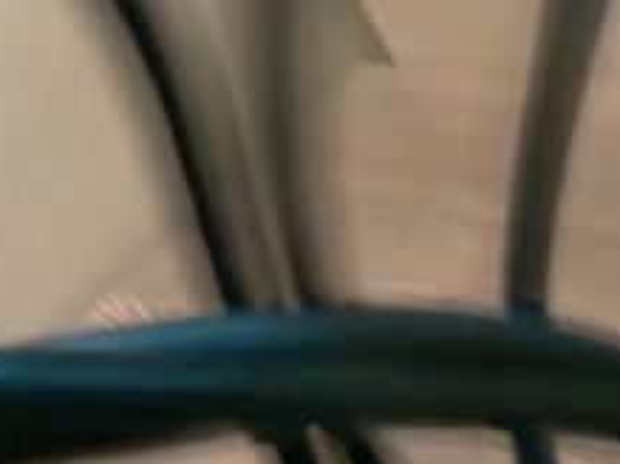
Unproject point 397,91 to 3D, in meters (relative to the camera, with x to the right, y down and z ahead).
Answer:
(0.088, -0.144, 0.939)

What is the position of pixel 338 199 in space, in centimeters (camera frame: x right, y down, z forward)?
(2.4, -3.0, 83.1)

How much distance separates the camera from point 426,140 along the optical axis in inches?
32.67

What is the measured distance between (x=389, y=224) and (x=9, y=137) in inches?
15.04

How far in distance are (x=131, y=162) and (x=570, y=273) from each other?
1.643ft

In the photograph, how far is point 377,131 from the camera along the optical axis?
89.5cm

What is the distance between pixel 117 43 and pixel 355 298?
0.39m

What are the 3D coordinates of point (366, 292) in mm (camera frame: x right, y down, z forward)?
(41, 45, 702)

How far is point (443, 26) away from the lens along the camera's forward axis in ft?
2.90

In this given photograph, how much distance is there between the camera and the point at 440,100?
87.4cm

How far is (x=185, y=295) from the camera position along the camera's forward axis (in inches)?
32.94

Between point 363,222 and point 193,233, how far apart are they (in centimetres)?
22.2

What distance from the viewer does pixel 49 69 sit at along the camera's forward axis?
87.8 centimetres

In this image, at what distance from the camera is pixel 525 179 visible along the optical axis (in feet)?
2.30

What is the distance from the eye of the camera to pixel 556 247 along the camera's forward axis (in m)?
0.63

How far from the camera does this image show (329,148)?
91.9 cm
